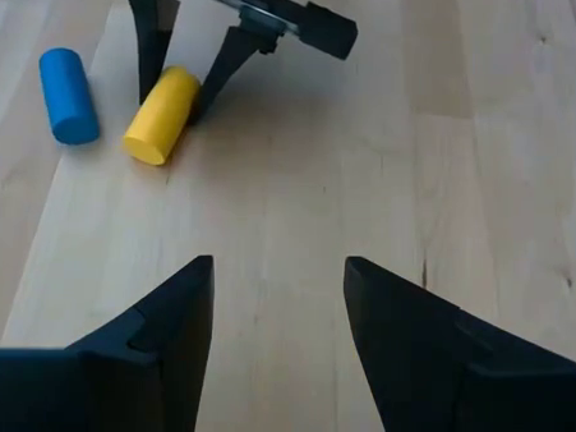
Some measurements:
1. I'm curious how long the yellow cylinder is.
Around 2.6 inches
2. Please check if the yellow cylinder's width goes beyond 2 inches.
No
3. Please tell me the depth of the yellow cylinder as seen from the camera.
Around 10.2 inches
